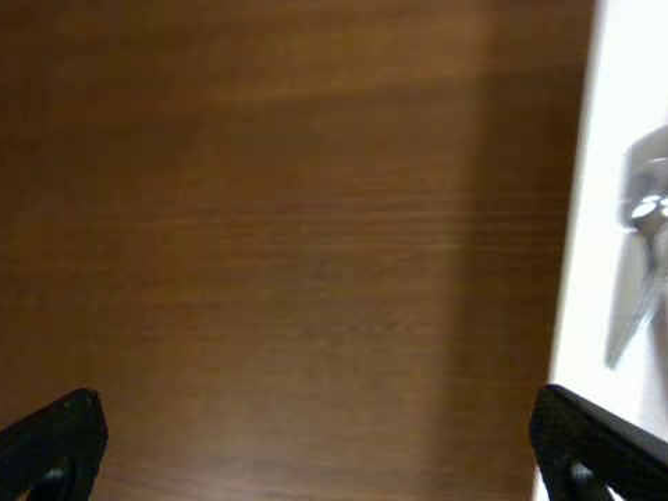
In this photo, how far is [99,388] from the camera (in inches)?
12.55

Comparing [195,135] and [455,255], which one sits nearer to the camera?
[455,255]

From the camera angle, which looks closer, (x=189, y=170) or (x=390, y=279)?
(x=390, y=279)

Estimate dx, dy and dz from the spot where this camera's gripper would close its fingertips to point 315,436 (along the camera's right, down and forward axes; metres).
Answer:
(-0.008, 0.083, 0.187)

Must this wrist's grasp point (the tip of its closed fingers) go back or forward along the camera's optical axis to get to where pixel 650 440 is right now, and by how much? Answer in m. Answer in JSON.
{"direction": "back", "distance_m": 0.026}

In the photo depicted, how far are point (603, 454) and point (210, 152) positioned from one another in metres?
0.278

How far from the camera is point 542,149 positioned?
0.252 metres

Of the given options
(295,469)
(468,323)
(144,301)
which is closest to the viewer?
(468,323)

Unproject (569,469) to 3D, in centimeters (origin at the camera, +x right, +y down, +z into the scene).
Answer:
(4.4, 4.1, 8.4)

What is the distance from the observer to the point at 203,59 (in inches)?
11.94

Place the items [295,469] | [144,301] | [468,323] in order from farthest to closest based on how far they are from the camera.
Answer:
[144,301]
[295,469]
[468,323]

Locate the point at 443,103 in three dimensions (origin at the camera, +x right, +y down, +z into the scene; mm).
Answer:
(64, -86, 267)

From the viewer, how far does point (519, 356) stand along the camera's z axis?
25.5cm

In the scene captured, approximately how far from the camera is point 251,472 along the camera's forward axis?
29.2cm

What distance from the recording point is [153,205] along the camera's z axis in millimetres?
309

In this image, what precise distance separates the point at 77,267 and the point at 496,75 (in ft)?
1.013

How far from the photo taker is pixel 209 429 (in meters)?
0.299

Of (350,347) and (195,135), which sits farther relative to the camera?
(195,135)

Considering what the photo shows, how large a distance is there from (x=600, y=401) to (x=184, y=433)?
25.6cm

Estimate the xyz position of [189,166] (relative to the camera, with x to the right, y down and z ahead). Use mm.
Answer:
(-98, -57, 303)

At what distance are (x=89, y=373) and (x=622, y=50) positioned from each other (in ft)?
1.235

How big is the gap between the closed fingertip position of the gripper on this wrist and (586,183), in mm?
174

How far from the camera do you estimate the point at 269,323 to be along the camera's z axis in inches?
11.38

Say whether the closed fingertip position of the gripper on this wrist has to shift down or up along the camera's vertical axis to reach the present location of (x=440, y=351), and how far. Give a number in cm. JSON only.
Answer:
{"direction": "down", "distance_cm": 2.5}

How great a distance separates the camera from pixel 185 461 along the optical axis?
0.994 ft

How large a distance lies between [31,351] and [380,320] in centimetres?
26.6

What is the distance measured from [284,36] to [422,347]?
214 mm
